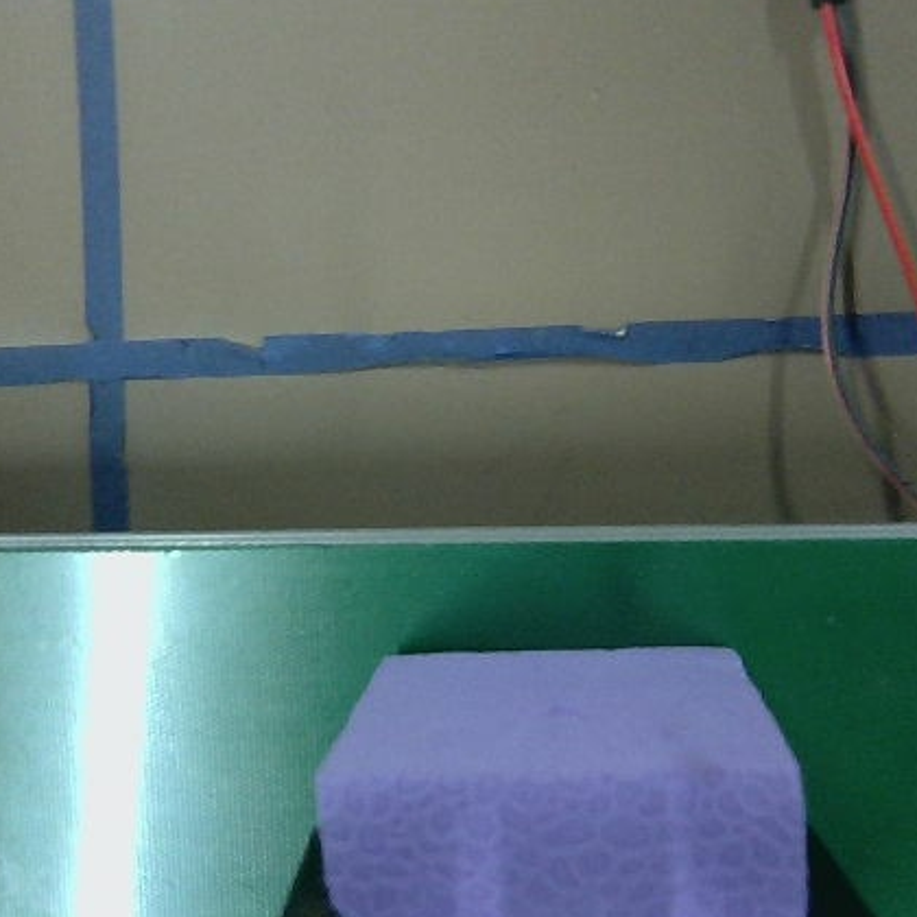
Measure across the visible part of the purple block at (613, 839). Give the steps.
Physical size ≈ 6.2 cm
Edge pixels: (319, 839), (806, 839)
Apparent size = 806 − 319 = 487 px
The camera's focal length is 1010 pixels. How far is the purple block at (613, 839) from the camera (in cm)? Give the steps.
Distance = focal length × physical size ÷ apparent size = 1010 × 6.2 ÷ 487 = 12.9 cm
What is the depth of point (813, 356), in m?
0.241
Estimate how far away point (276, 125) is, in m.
0.251
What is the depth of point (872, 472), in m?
0.241
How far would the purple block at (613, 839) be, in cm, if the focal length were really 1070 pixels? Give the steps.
Distance = focal length × physical size ÷ apparent size = 1070 × 6.2 ÷ 487 = 13.6 cm
